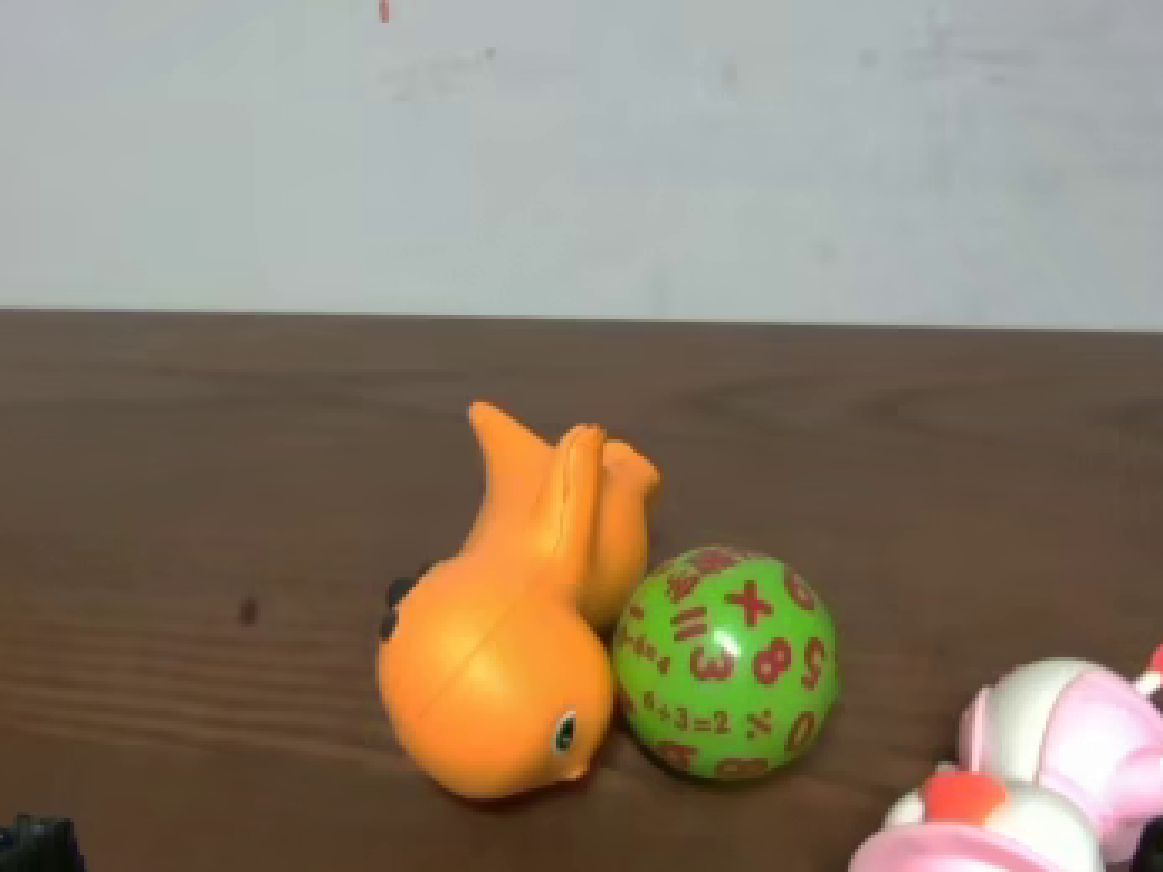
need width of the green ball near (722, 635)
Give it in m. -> It's about 0.062 meters across.
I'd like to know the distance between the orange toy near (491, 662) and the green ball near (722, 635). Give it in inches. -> Estimated: 2.5 inches.
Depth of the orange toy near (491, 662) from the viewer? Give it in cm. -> It's roughly 29.5 centimeters from the lens.
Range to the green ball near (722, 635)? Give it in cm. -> About 29.6 centimeters.
